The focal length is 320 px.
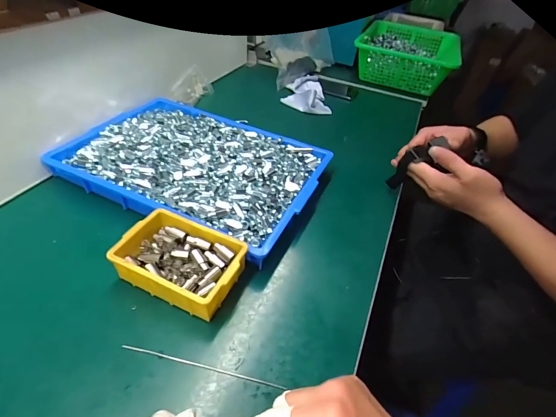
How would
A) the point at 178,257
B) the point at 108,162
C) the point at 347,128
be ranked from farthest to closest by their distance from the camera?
the point at 347,128 → the point at 108,162 → the point at 178,257

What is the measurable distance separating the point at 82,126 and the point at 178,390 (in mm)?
487

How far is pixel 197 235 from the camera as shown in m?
0.432

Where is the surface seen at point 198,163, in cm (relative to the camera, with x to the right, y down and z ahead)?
(-13.4, -7.5, 53.2)

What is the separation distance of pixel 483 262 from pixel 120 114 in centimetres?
73.7

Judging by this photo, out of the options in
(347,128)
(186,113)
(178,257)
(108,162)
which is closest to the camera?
(178,257)

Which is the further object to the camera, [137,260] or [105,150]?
[105,150]

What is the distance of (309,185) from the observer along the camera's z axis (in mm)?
534

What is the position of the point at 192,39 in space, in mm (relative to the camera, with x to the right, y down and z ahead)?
(-285, -564, 1058)

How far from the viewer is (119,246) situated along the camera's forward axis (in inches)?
15.58

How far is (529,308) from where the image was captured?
47.8cm

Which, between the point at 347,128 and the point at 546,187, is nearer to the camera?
the point at 546,187

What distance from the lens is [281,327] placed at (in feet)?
1.304

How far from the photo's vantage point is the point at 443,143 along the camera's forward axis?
1.718ft

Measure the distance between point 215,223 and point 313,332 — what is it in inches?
7.92

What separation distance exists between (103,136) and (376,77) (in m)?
0.787

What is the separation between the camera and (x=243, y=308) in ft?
1.355

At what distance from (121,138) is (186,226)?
10.33 inches

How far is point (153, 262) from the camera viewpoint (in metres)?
0.403

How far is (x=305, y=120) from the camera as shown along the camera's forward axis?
2.798 feet

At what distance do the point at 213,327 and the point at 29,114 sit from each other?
1.448ft

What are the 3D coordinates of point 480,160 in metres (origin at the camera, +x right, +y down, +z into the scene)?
(0.384, -0.091, 0.601)

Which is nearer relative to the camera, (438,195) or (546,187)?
(438,195)
